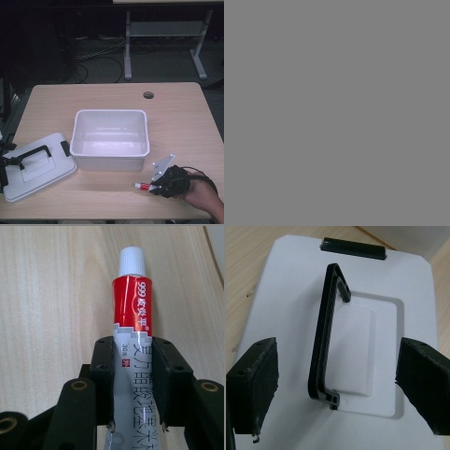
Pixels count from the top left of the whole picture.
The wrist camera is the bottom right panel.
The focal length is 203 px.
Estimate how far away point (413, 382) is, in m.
0.09
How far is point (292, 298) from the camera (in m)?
0.19
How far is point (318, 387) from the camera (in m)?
0.13
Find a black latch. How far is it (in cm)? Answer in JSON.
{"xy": [351, 248], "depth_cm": 21.2}
